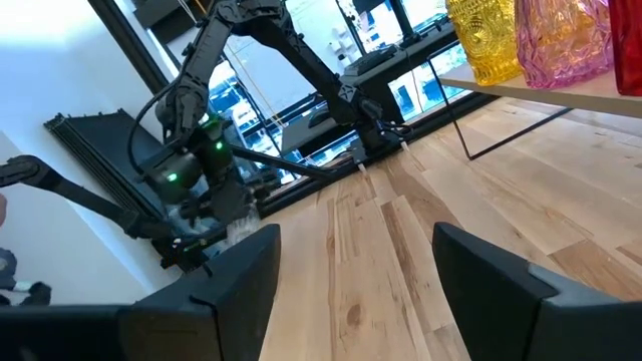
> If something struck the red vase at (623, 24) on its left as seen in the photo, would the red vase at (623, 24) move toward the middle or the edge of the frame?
the edge
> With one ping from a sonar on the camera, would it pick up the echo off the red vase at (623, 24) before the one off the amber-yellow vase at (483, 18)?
yes
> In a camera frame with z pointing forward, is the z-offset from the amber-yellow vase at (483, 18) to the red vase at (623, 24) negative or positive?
negative
